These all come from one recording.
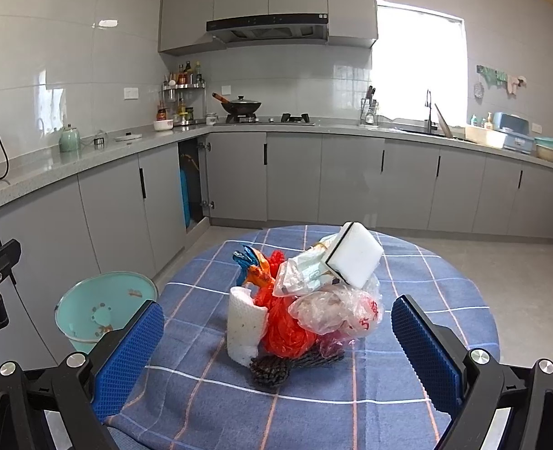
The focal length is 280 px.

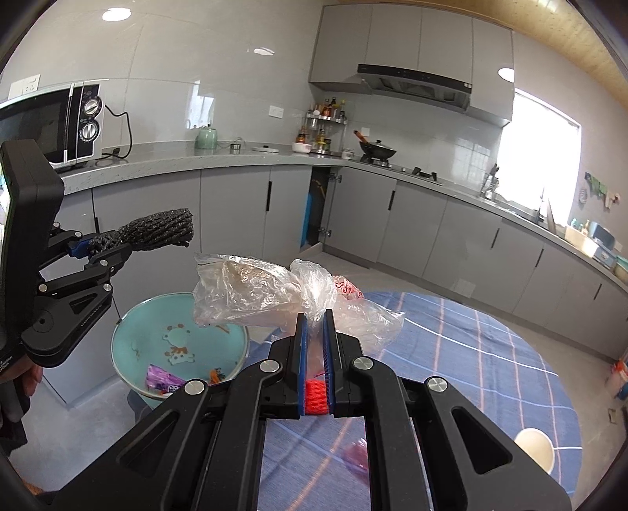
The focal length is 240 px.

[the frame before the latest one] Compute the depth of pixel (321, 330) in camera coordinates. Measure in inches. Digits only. 10.6
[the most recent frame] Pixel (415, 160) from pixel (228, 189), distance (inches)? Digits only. 68.7
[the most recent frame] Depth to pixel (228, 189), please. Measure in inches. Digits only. 35.1
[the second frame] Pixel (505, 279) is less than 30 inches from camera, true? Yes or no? No.
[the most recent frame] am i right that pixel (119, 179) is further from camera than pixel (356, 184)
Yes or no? No.
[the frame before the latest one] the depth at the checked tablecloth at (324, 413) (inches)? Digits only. 10.0
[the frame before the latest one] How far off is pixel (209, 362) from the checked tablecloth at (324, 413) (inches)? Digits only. 6.2
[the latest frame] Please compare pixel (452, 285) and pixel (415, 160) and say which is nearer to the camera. pixel (452, 285)
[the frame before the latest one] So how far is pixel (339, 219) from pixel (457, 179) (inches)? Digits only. 38.3
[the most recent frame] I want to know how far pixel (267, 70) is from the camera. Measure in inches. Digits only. 54.9
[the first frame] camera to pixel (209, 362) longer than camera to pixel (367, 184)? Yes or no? No.
